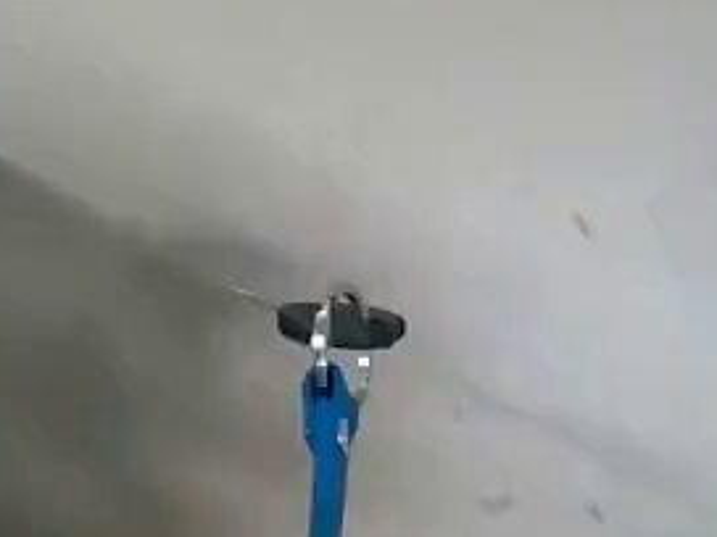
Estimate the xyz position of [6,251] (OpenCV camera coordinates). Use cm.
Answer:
(-12.5, -0.5, 36.8)

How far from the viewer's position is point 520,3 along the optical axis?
362mm

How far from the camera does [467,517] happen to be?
36.2 cm

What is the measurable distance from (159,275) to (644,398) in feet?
0.58

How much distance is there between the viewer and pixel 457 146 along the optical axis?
1.190ft

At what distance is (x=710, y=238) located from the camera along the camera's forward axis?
14.15 inches

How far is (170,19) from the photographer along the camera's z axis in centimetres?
36.6

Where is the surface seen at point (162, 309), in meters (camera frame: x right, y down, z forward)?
(-0.070, 0.015, 0.366)

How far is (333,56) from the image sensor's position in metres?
0.36

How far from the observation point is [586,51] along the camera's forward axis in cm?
36.1

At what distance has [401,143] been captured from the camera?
14.31 inches

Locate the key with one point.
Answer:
(341,325)

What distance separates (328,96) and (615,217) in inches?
4.27

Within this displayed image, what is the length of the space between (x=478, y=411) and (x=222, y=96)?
0.467 feet

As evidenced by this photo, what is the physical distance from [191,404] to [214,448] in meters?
0.02
